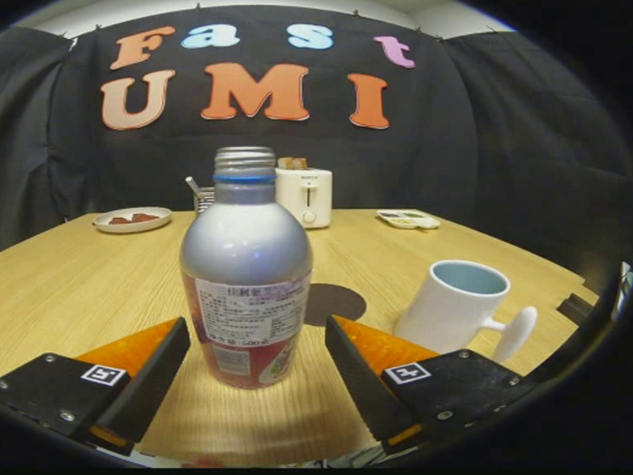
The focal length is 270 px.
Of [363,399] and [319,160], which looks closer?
[363,399]

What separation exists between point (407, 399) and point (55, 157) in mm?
999

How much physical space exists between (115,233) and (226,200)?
0.472 m

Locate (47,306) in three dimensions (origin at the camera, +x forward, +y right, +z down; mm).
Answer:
(162, -276, 92)

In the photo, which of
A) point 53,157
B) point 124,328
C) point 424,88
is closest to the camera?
point 124,328

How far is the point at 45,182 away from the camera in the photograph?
1.646ft

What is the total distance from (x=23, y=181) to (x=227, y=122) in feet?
2.306

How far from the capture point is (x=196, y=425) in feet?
0.336

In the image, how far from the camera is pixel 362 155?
0.748m

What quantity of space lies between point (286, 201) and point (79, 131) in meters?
0.713

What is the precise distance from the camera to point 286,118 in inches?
26.13

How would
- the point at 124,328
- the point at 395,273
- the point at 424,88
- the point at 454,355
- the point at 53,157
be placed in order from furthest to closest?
1. the point at 424,88
2. the point at 53,157
3. the point at 395,273
4. the point at 124,328
5. the point at 454,355

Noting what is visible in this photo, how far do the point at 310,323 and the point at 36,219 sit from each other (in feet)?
3.033

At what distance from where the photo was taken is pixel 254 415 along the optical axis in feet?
0.395

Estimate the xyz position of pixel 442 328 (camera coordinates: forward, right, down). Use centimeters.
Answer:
(16.7, 9.5, 7.3)

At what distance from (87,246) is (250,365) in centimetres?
41.6

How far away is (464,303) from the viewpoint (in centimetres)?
15.4

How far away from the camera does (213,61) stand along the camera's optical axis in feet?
1.808

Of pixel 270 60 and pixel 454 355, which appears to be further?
pixel 270 60

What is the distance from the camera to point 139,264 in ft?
0.969

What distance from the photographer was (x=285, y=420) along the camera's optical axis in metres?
0.120

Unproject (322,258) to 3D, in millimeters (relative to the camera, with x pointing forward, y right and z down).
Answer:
(379, 9, 35)
